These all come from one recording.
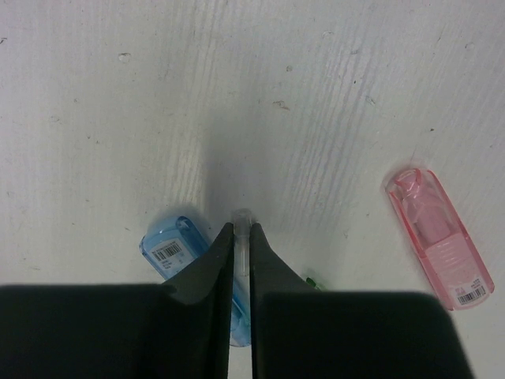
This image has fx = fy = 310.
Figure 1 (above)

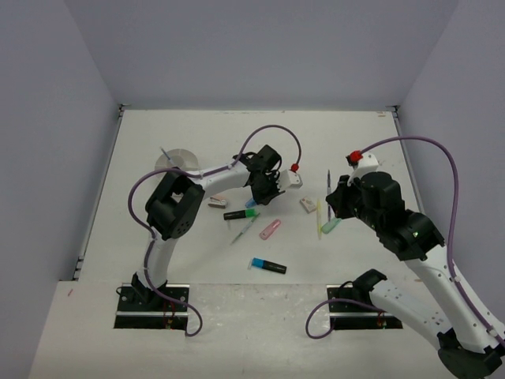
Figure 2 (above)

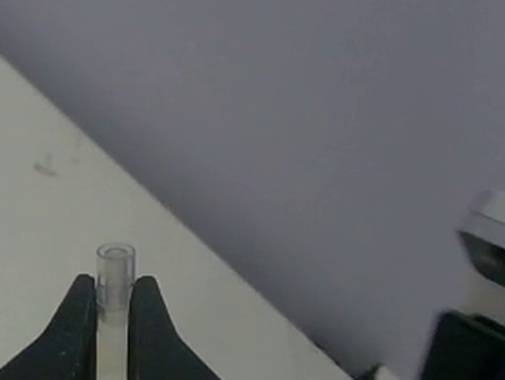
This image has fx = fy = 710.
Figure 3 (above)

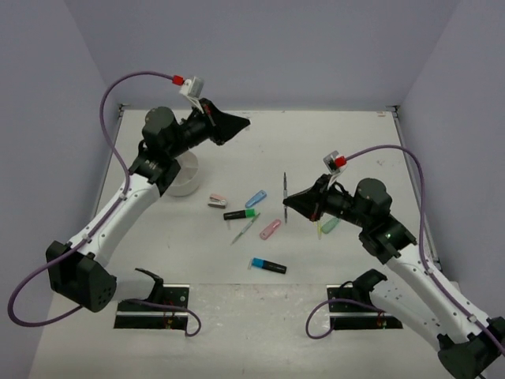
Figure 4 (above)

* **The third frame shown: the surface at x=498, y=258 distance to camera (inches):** 11.8
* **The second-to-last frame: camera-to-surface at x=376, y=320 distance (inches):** 33.9
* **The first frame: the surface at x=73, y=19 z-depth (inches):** 4.5
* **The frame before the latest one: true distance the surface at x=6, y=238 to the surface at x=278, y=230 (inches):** 13.2
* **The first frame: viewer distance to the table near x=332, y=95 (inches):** 5.0
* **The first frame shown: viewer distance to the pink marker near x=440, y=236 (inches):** 5.6
